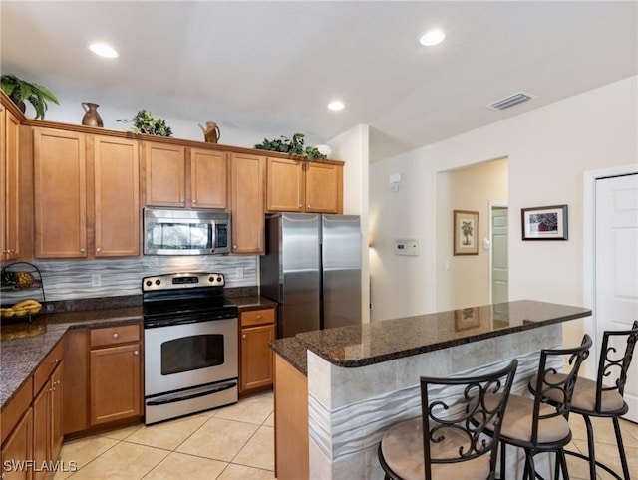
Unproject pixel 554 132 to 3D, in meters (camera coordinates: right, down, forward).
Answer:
(2.18, -0.99, 3.07)

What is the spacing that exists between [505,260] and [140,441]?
5.05m

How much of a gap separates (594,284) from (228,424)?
3.31 m

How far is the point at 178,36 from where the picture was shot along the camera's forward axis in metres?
2.08

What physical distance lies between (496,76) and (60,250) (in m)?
3.71

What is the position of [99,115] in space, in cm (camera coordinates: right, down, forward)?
(-200, -114, 301)

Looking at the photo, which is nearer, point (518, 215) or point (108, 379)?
point (108, 379)

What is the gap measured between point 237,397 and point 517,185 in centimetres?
346

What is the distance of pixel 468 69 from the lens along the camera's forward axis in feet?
8.05

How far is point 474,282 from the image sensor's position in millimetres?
4672

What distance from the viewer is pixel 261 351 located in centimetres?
318

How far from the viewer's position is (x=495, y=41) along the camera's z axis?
6.93ft

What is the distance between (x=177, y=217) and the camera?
3020 millimetres

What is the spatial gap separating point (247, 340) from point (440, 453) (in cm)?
220

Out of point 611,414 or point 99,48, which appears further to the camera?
point 99,48

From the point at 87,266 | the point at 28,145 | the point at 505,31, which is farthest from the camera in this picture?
the point at 87,266

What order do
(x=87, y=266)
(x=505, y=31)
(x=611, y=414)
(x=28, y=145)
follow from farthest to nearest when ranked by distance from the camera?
(x=87, y=266), (x=28, y=145), (x=505, y=31), (x=611, y=414)

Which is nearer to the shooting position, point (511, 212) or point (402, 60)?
point (402, 60)

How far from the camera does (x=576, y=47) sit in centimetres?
219

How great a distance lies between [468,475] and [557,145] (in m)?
3.04

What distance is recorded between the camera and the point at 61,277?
9.55ft

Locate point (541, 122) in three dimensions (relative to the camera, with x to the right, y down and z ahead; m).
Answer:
(2.13, -1.12, 3.16)

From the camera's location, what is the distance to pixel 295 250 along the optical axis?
3227 mm
